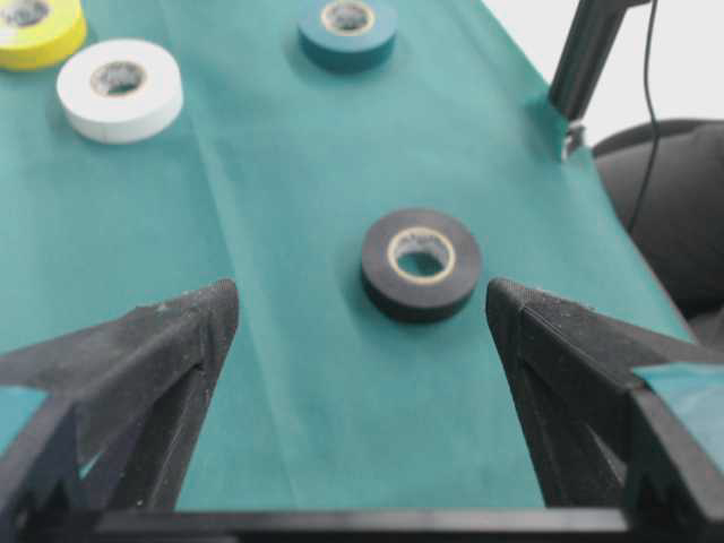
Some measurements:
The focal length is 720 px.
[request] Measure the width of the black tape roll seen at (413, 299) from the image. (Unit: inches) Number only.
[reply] 2.6
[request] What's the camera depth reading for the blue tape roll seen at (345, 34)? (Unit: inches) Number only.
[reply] 19.7
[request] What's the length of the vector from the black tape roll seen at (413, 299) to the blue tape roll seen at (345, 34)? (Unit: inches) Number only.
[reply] 8.6
